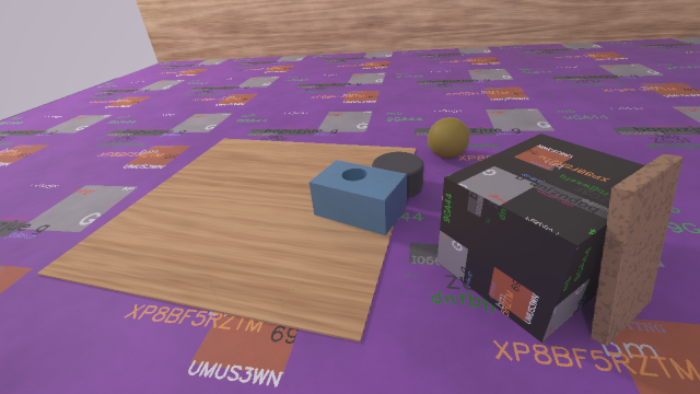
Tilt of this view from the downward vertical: 57°
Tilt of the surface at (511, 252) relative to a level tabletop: 90°
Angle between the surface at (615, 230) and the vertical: 0°
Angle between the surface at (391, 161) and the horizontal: 0°
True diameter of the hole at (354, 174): 0.02 m
